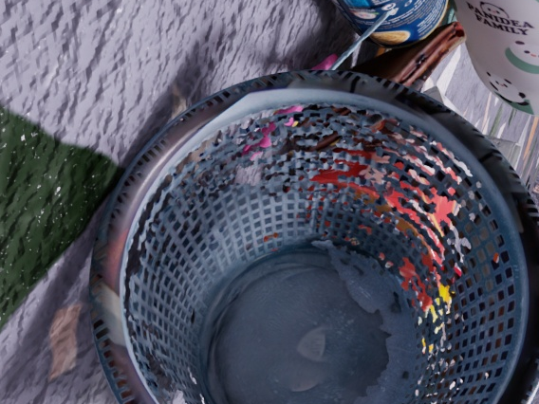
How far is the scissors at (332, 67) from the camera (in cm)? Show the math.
Edge pixels: (392, 6), (262, 145)
True size across the line of sight ≈ 12.1 cm
Size in pixels = √((392 − 262)² + (145 − 6)²) = 190 px
Focal length ≈ 870 px
Distance from the camera = focal length × true size ÷ size in pixels = 870 × 12.1 ÷ 190 = 55.4 cm
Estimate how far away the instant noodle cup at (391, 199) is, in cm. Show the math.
Edge pixels: (296, 144), (461, 275)
True size across the line of sight ≈ 15.9 cm
Size in pixels = √((461 − 296)² + (275 − 144)²) = 211 px
Distance from the camera = focal length × true size ÷ size in pixels = 870 × 15.9 ÷ 211 = 65.6 cm
